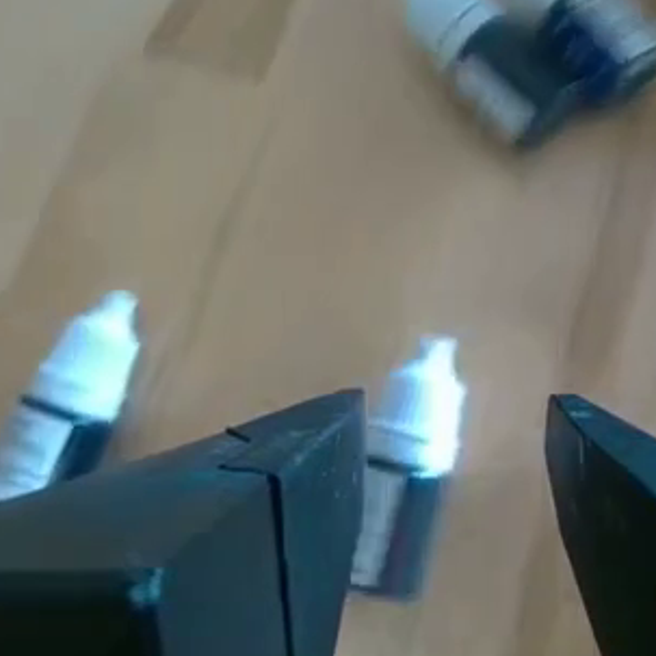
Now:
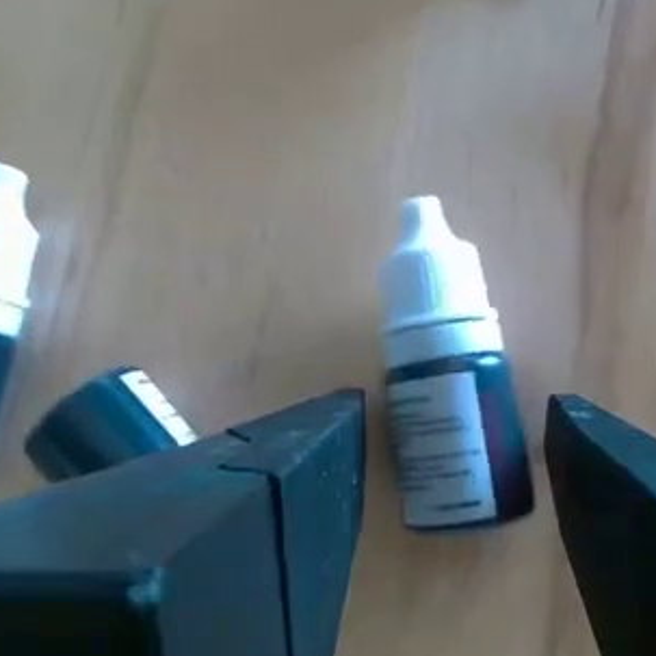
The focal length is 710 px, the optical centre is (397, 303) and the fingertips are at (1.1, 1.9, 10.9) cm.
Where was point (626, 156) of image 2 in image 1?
[608, 319]
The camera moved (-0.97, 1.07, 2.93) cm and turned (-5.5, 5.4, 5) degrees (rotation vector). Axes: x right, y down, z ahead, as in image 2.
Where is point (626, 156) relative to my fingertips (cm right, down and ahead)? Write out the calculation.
In image 1: (608, 319)
Lens distortion: small
Without the rotation = (608, 319) rotated by (5.5, -5.4, -5) degrees = (535, 236)
Shift in x = 535 - 626 = -91 px
Pixels from centre = 535 - 397 = 138 px
Depth = (focal length · move right - pixels from centre · move ahead) / shift = (710 · (-0.97) - 138 · 2.93) / (-91) = (-688.7 - 404.34) / (-91) = -1093.04 / (-91) = 12.0 cm
Right of the camera = (x - centre x) · depth / focal length = (626 - 397) · 12.0 / 710 = 3.9 cm
Down from the camera = (y - centre y) · depth / focal length = (156 - 303) · 12.0 / 710 = -2.5 cm
Offset = (right, down, depth) - fingertips = (3.9, -2.5, 12.0) - (1.1, 1.9, 10.9) = (2.8, -4.4, 1.1) cm
Between the fingers? no
